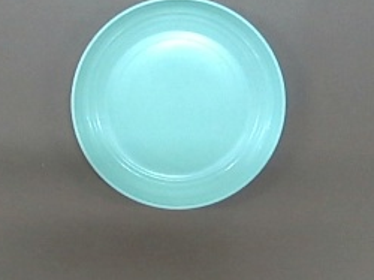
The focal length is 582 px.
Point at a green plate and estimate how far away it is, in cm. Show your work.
Pixel: (178, 104)
Opposite edges: (70, 102), (286, 102)
Size in the image = 286 - 70 = 216 px
Physical size ~ 19.8 cm
Distance from the camera = focal length * physical size / size in the image = 582 * 19.8 / 216 = 53.4 cm
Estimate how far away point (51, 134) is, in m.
0.564
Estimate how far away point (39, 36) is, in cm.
55.1
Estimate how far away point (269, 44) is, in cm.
55.2
